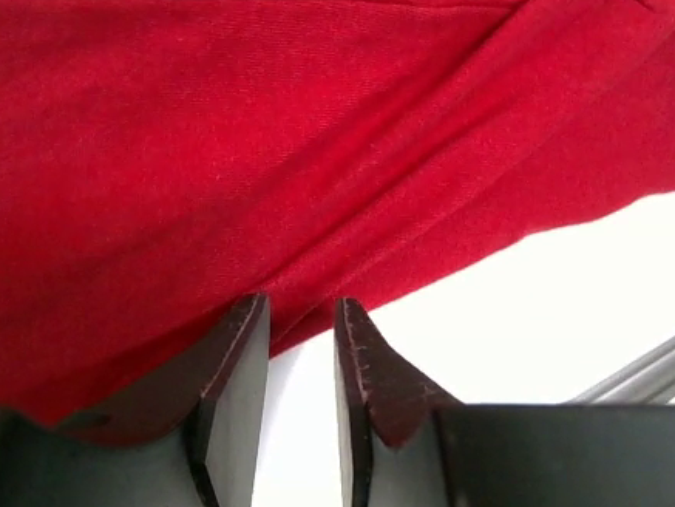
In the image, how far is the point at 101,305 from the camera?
130mm

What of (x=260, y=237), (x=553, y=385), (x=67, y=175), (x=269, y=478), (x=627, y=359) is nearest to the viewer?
(x=67, y=175)

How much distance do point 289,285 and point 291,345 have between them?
1.8cm

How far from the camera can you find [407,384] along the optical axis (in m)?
0.10

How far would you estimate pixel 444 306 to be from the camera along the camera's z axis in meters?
0.19

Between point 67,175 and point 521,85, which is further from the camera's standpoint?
point 521,85

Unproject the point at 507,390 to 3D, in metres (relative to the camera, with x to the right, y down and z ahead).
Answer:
(0.062, 0.050, 0.224)

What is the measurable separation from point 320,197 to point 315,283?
0.076 feet

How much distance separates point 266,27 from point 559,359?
17.2 cm

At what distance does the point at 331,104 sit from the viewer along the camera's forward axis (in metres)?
0.15

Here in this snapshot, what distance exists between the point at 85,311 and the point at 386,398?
73 millimetres

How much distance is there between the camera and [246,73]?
0.446 feet

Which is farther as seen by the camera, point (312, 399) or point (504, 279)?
point (504, 279)

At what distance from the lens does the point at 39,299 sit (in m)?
0.12

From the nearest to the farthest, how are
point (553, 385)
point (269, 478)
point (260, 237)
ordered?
point (260, 237) < point (269, 478) < point (553, 385)

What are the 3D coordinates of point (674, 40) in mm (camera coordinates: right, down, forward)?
(125, -79, 226)

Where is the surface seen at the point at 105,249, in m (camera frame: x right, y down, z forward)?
(-0.049, -0.001, 0.126)

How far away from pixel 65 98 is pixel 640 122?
0.652 ft

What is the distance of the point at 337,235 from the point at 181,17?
0.214 feet

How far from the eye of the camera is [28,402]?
12.7cm

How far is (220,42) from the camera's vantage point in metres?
0.13

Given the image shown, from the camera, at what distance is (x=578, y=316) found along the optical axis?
0.24 metres

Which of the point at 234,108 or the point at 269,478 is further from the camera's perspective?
the point at 269,478
